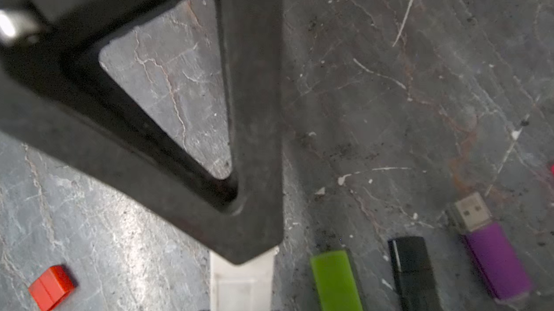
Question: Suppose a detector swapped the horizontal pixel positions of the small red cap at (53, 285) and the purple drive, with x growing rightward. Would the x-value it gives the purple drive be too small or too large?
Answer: Too small

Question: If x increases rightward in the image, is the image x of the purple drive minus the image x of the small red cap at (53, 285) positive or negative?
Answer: Positive

